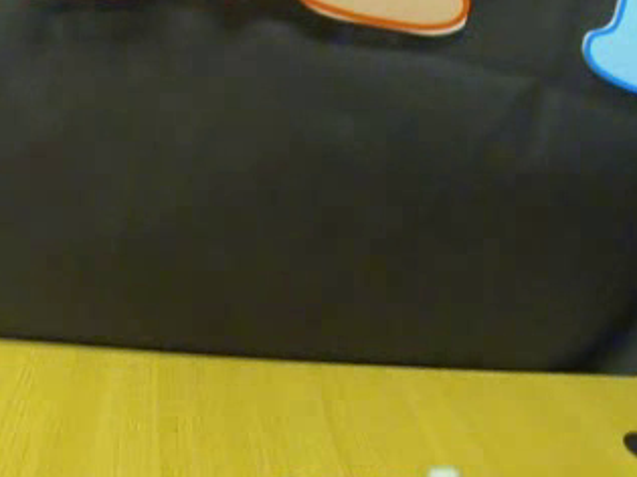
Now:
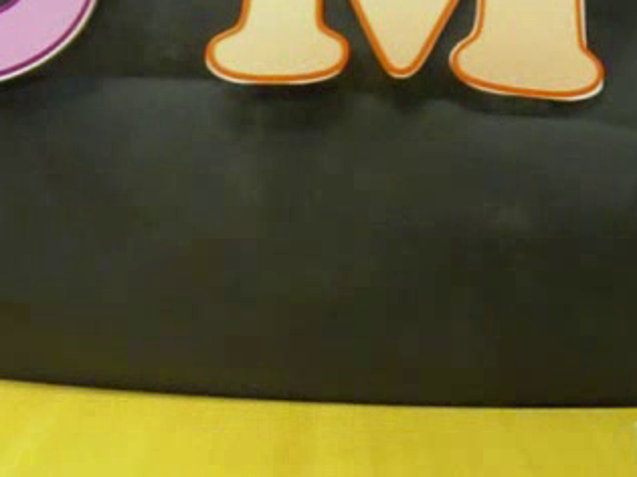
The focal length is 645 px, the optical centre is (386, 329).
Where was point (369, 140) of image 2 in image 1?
[184, 61]
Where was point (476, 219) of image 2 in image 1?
[295, 158]
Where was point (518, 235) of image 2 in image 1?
[342, 179]
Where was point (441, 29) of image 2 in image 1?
out of view
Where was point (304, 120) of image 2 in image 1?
[113, 36]
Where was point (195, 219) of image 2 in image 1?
out of view
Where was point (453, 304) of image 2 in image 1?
[262, 250]
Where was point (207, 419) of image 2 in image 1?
out of view
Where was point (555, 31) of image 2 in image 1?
out of view
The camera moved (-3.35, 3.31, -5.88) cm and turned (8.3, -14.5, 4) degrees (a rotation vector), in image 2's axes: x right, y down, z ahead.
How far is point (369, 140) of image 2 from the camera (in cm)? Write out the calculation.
In image 1: (184, 61)
Lens distortion: too large to triangulate
Depth by eye ≈ 53.4 cm
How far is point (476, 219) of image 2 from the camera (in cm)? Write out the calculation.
In image 1: (295, 158)
Lens distortion: too large to triangulate
Depth by eye ≈ 57.6 cm
